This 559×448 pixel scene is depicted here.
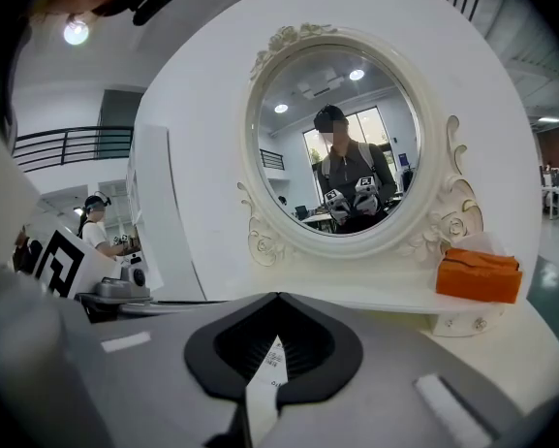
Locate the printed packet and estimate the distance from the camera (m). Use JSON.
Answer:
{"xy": [273, 358], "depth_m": 0.243}

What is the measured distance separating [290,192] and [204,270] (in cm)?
79.6

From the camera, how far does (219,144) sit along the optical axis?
0.558 meters

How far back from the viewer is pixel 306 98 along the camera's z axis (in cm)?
34.3

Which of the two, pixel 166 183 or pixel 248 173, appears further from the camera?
pixel 166 183

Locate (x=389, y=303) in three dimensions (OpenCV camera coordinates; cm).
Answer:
(20.0, 14.3, 20.8)

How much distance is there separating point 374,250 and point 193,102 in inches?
43.55

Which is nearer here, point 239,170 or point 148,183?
point 239,170

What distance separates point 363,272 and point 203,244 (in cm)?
81.6

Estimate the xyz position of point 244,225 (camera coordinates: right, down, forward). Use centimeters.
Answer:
(-13.6, 0.6, 56.0)

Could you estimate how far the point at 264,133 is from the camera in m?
0.433

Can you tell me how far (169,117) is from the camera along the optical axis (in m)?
0.850

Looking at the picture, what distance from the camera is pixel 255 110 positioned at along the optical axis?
1.352ft

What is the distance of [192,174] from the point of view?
735 millimetres

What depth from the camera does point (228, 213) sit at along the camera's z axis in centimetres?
60.8

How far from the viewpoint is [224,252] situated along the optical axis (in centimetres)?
69.0

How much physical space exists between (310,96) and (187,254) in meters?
1.149

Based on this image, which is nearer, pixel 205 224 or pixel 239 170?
pixel 239 170

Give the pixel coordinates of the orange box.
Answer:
[479, 272]
